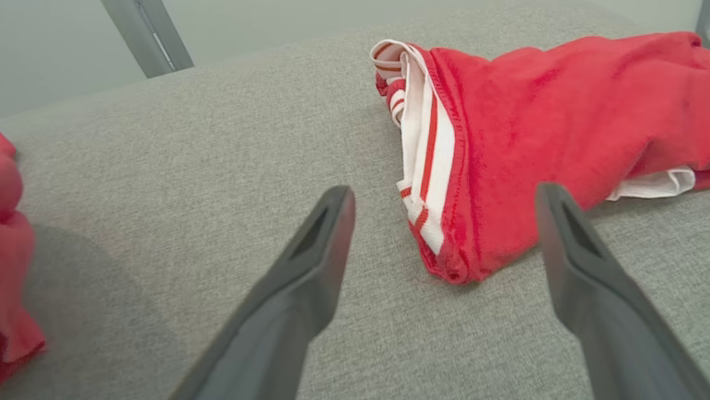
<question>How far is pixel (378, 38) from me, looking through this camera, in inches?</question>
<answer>15.5 in</answer>
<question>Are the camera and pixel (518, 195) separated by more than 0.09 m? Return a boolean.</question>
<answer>true</answer>
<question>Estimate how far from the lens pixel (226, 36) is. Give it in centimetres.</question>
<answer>72.6 cm</answer>
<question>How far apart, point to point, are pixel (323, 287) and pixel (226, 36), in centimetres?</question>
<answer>72.1 cm</answer>
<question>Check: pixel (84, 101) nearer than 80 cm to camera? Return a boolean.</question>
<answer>true</answer>
